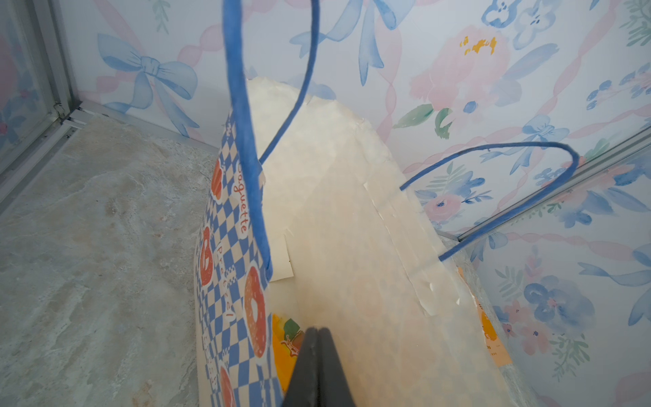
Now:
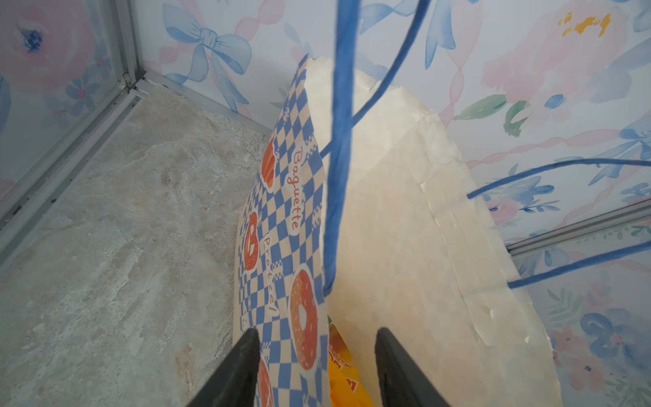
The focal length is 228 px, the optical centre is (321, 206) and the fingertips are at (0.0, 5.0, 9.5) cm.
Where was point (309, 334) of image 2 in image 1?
[260, 322]
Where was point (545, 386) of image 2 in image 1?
[476, 338]
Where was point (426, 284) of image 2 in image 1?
[379, 273]
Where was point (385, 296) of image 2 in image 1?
[347, 294]
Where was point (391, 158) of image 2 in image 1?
[337, 165]
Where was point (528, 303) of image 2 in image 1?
[455, 270]
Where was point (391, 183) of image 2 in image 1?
[340, 187]
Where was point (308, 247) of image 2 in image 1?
[254, 243]
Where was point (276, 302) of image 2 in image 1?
[232, 306]
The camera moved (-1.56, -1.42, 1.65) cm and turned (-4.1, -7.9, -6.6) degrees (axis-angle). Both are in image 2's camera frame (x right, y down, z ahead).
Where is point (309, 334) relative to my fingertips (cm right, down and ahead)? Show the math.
Same point in image 1: (260, 322)
Lens distortion: small
With the camera's turn undone = (260, 322) rotated by (4.1, 7.9, 6.6) degrees = (283, 294)
Shift in y = 294 - 334 = -40 px
Pixels from centre = 294 - 206 = 88 px
Depth = (focal length * move down - pixels from centre * move ahead) / shift = (228 * (-1.42) - 88 * 1.65) / (-40) = (-323.76 - 145.2) / (-40) = -468.96 / (-40) = 11.7 cm
Right of the camera ~ -0.6 cm
Down from the camera ~ 6.1 cm
From the fingertips = (right, down, depth) - fingertips = (-0.6, 6.1, 11.7) - (0.0, 5.0, 9.5) = (-0.6, 1.1, 2.2) cm
Between the fingers? no
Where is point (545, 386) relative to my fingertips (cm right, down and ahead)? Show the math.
Same point in image 1: (476, 338)
Lens distortion: small
With the camera's turn undone = (476, 338) rotated by (4.1, 7.9, 6.6) degrees = (501, 349)
Shift in x = 501 - 545 = -44 px
Pixels from centre = 501 - 321 = 180 px
Depth = (focal length * move right - pixels from centre * move ahead) / shift = (228 * (-1.56) - 180 * 1.65) / (-44) = (-355.68 - 297) / (-44) = -652.68 / (-44) = 14.8 cm
Right of the camera ~ 14.6 cm
Down from the camera ~ 10.9 cm
From the fingertips = (right, down, depth) - fingertips = (14.6, 10.9, 14.8) - (0.0, 5.0, 9.5) = (14.6, 5.9, 5.3) cm
Between the fingers? no
